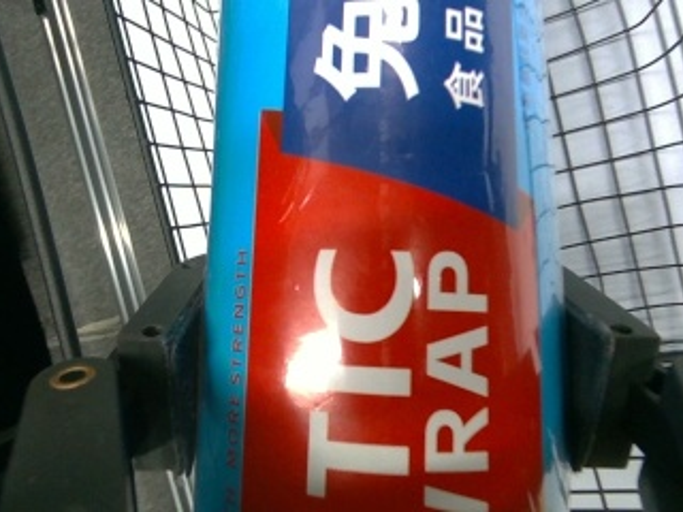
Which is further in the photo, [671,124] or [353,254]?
[671,124]

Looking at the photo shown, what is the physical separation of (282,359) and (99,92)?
123.3 centimetres

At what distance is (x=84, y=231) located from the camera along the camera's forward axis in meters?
1.137

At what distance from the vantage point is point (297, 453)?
0.061 metres

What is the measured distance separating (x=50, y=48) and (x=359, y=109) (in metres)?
1.368

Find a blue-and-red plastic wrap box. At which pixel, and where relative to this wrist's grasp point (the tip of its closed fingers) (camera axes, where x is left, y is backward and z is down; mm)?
(385, 267), offset (-2, 53, -6)

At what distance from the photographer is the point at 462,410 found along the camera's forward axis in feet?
0.201

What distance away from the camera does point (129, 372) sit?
0.072 metres

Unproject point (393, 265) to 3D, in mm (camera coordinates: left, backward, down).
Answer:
(-7, -61, 1)

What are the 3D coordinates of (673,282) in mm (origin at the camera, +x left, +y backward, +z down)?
(-114, -165, 9)

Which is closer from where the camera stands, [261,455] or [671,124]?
[261,455]

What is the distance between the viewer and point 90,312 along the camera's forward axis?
115.1 cm

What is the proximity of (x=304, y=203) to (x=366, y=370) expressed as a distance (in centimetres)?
2.4

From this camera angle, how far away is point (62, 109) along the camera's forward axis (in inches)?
44.10

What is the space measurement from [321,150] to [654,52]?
156 millimetres

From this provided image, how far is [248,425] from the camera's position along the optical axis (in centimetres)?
6.3

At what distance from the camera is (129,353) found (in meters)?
0.071

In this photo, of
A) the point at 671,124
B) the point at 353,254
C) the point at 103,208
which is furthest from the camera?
the point at 103,208
